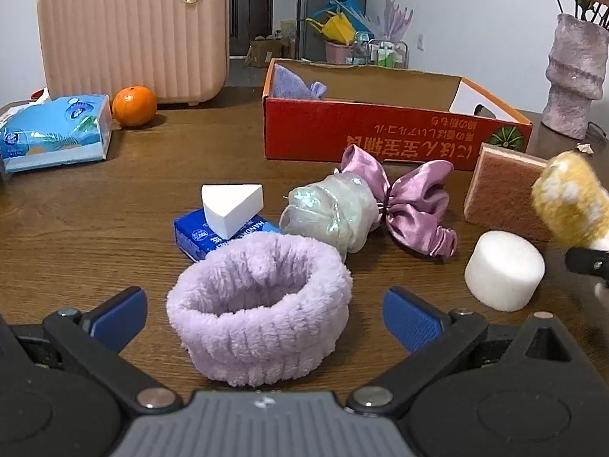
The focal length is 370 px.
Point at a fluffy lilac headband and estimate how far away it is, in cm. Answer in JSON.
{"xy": [258, 315], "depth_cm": 16.2}
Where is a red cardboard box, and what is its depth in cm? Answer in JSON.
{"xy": [392, 137], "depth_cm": 38.3}
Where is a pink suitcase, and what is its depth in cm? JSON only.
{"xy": [134, 35], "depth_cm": 48.9}
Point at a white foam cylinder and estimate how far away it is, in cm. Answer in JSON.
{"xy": [504, 275], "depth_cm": 20.7}
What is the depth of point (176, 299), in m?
0.17
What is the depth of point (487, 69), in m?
1.18
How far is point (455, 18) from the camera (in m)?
1.36
